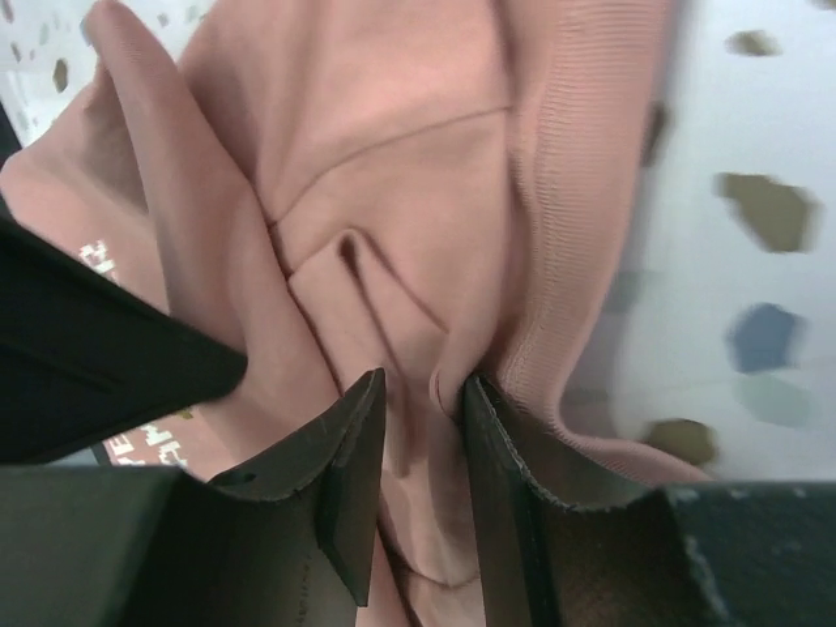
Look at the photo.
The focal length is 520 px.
Depth of the pink cloth at (358, 186) from the viewer, in cm? A rough figure will do.
~14cm

lateral offset of the pink cloth at (358, 186) from the gripper fingers, in cm? A rough figure will do.
Left: 2cm

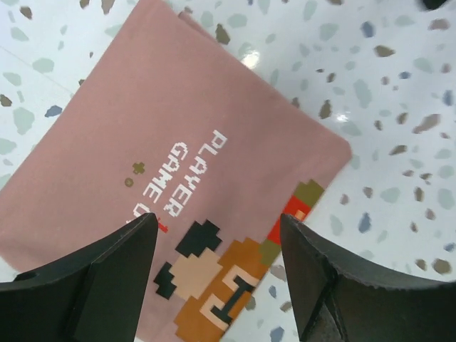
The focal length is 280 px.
Depth of the pink cloth at (172, 131) from the viewer, in cm? A rough figure will do.
~24cm

lateral offset of the pink cloth at (172, 131) from the gripper fingers, in cm? A rough figure will do.
Left: 4cm

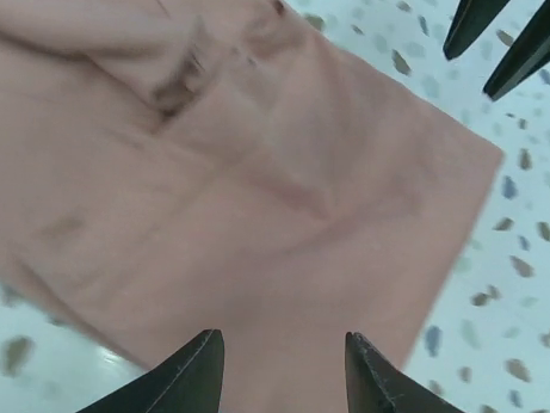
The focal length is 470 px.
Depth of the pink cloth at (153, 153) from the viewer, in cm? A rough figure will do.
~26cm

lateral offset of the pink cloth at (153, 153) from the gripper fingers, in cm? A rough figure will do.
Left: 8cm

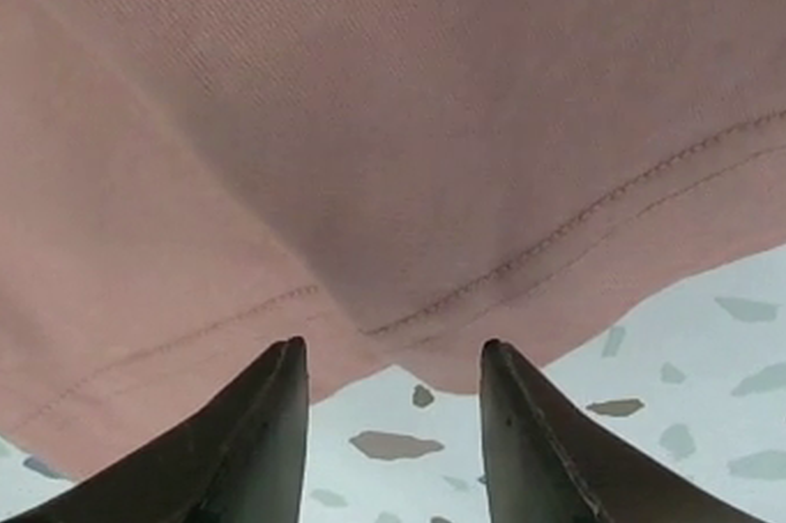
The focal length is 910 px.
Depth of the pink cloth at (121, 35) from the viewer, in cm? A rough figure will do.
~14cm

lateral offset of the pink cloth at (121, 35) from the gripper fingers, in cm? A rough figure will do.
Left: 4cm

